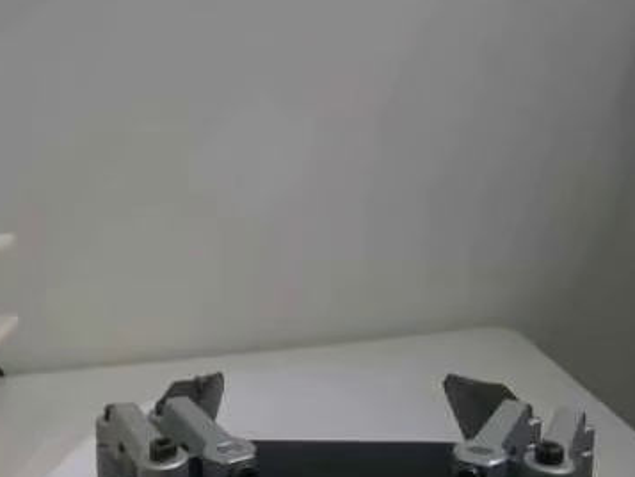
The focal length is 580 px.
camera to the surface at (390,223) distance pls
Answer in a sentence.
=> Along the camera's viewing axis, the surface at (390,223) is 66.2 cm out.
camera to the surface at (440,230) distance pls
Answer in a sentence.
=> Along the camera's viewing axis, the surface at (440,230) is 66.6 cm out.
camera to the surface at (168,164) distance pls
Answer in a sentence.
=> Along the camera's viewing axis, the surface at (168,164) is 63.7 cm out.
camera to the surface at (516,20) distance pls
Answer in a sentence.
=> Along the camera's viewing axis, the surface at (516,20) is 62.7 cm out.
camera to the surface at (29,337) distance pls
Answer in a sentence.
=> Along the camera's viewing axis, the surface at (29,337) is 66.4 cm out.
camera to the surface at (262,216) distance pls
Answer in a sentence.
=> Along the camera's viewing axis, the surface at (262,216) is 65.2 cm out.
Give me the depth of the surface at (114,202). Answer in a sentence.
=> Along the camera's viewing axis, the surface at (114,202) is 64.2 cm out.
